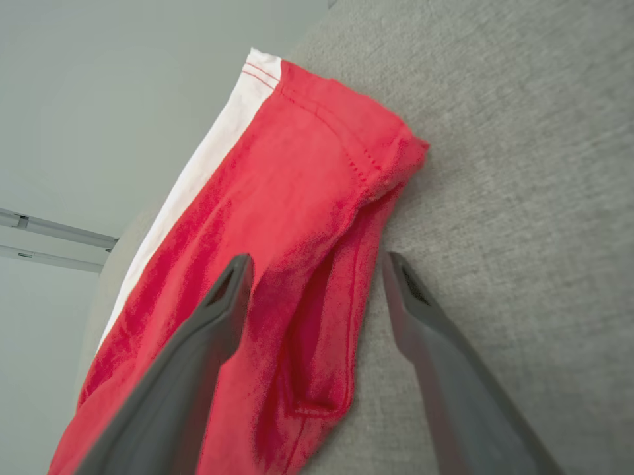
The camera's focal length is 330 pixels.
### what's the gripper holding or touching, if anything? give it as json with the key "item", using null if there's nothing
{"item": "red garment"}

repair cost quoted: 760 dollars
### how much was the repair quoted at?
760 dollars

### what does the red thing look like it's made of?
it looks like it's made of soft, stretchy fabric.

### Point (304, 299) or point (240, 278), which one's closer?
Point (240, 278)

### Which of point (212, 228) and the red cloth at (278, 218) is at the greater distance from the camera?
Point (212, 228)

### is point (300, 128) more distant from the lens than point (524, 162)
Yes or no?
Yes

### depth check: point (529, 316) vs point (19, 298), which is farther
Point (19, 298)

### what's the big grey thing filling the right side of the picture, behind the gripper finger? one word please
upholstery

